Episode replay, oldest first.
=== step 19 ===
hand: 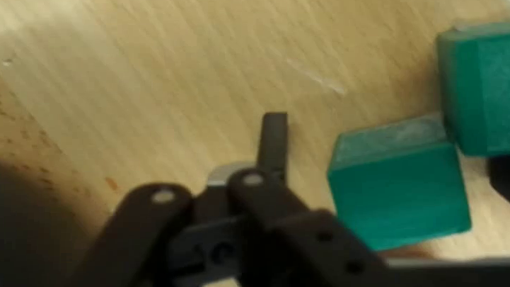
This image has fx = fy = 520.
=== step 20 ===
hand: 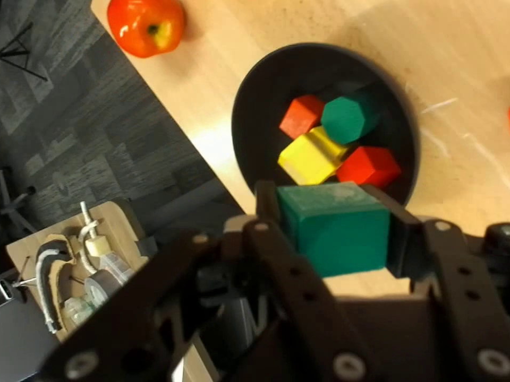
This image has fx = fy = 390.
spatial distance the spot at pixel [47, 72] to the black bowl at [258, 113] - 2495 millimetres
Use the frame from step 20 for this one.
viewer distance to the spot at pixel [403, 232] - 127 millimetres
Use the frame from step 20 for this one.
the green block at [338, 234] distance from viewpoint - 138 millimetres
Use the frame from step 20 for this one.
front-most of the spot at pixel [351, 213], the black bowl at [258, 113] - the spot at pixel [351, 213]
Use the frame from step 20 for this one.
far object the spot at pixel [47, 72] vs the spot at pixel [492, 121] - the spot at pixel [47, 72]
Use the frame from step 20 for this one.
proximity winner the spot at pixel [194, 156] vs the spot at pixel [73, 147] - the spot at pixel [194, 156]
